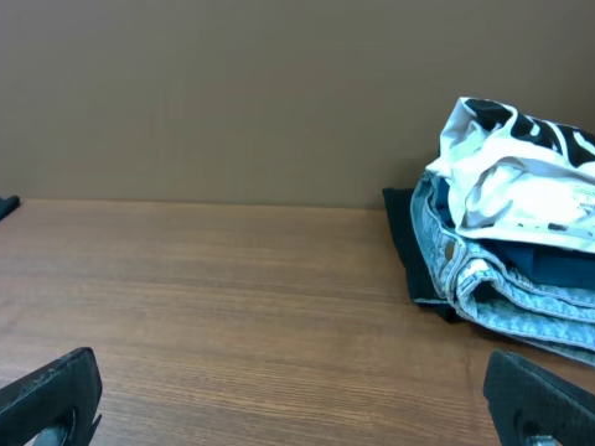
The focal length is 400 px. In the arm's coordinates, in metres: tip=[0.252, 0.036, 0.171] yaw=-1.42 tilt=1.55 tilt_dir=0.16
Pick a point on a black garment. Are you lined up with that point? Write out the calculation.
Black garment: at (424, 297)
Going straight down, the gripper lands: below the image
Gap right in the image ≈ 0.114 m
Gap up in the image ≈ 0.256 m
Image right, in the arm's axes = (cos(yaw), sin(yaw)) = (cos(-1.42), sin(-1.42)) = (0.150, -0.989)
Image up, in the arm's axes = (-sin(yaw), cos(yaw)) = (0.989, 0.150)
Move = gap right × image right + gap up × image up = 0.114 × (0.150, -0.989) + 0.256 × (0.989, 0.150) = (0.270, -0.074) m
Goal = tip + move = (0.252, 0.036) + (0.270, -0.074) = (0.522, -0.038) m
Distance to move = √(0.270² + (-0.074)²) = 0.280 m
Lined up (within 0.02 m)? 0.280 ≥ 0.02, so no
